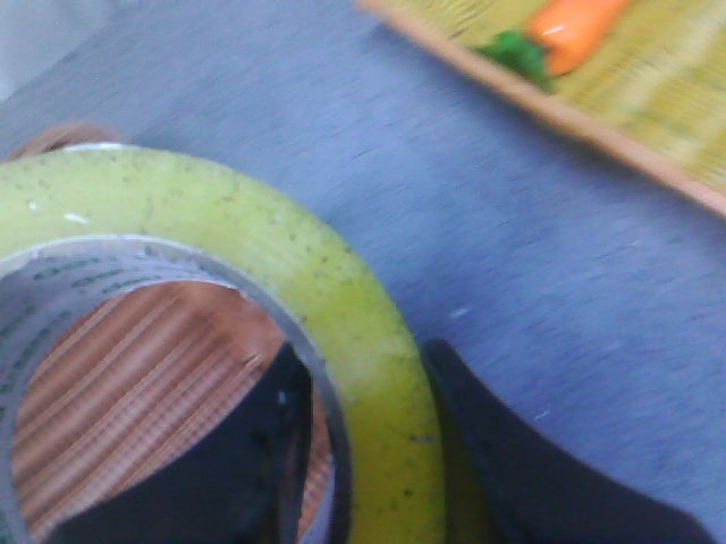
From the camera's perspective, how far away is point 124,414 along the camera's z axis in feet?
0.99

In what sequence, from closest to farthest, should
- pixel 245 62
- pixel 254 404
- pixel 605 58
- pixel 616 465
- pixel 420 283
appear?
pixel 254 404, pixel 616 465, pixel 420 283, pixel 605 58, pixel 245 62

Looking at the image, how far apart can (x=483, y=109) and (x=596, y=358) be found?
0.547 feet

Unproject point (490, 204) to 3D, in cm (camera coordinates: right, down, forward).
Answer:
(7.5, -2.7, 33.2)

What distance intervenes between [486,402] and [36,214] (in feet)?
0.24

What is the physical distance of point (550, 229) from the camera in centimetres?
32.0

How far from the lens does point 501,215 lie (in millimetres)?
328

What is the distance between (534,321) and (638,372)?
0.05 metres

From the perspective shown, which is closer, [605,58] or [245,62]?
[605,58]

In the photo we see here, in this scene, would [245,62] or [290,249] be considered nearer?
[290,249]

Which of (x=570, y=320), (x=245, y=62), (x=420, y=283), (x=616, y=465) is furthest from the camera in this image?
(x=245, y=62)

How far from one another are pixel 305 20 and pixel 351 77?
66mm

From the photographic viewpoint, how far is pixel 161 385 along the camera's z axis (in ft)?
1.00

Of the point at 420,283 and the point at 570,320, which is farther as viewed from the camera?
the point at 420,283

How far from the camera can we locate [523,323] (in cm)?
30.1

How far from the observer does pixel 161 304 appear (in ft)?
1.06

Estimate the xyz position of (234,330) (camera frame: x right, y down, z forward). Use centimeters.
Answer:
(-6.8, 4.3, 29.5)

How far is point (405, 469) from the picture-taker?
8.8 centimetres

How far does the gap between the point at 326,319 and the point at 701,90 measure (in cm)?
33.7

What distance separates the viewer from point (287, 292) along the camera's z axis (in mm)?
88

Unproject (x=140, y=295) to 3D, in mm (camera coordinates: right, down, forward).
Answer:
(-130, 27, 326)

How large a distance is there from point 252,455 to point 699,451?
0.27 metres

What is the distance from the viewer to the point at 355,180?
351 millimetres
